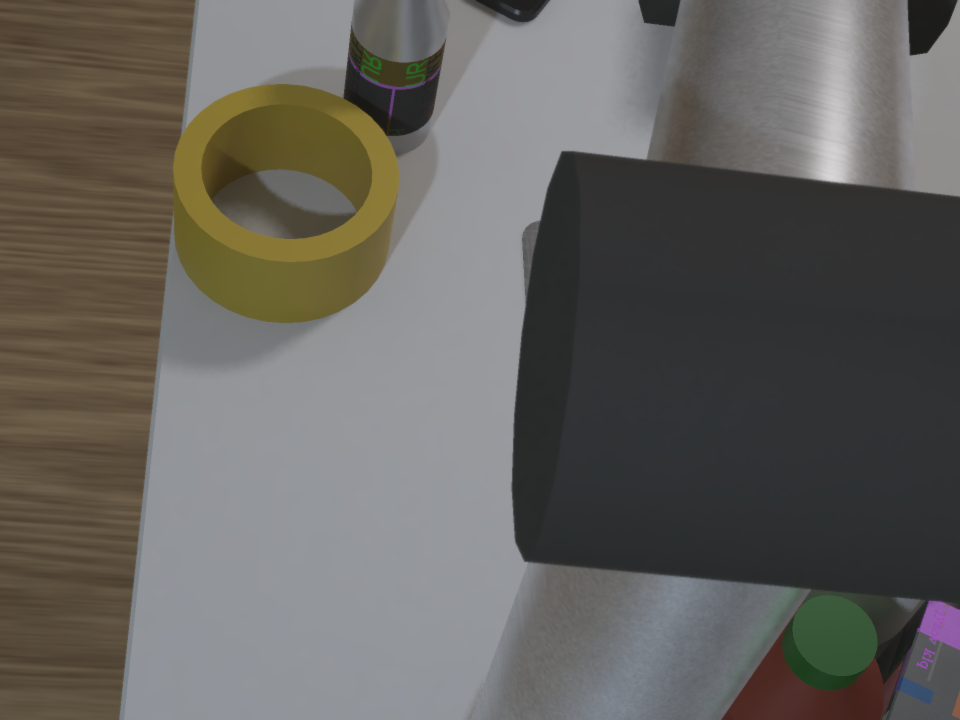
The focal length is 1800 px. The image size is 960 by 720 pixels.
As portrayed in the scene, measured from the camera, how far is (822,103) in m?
0.317

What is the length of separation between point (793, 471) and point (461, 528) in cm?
51.7

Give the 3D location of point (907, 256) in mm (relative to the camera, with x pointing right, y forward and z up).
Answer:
(63, 265, 15)

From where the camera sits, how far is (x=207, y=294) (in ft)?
2.676

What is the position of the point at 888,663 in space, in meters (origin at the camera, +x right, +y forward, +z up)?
(0.166, 0.730, -0.123)

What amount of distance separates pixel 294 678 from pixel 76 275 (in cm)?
109.9

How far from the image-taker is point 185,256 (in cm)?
81.3

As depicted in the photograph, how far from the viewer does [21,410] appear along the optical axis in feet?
5.469

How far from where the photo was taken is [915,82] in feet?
3.115

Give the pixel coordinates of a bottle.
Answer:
[817,668]

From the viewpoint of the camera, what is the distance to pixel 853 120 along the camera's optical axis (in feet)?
1.034

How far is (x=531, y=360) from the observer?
300 mm

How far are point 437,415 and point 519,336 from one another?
0.193 ft

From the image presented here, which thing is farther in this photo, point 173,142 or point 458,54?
point 173,142

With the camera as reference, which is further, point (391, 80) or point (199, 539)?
point (391, 80)

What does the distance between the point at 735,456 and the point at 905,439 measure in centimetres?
2.5

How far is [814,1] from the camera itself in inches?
13.86

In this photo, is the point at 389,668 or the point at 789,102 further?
the point at 389,668
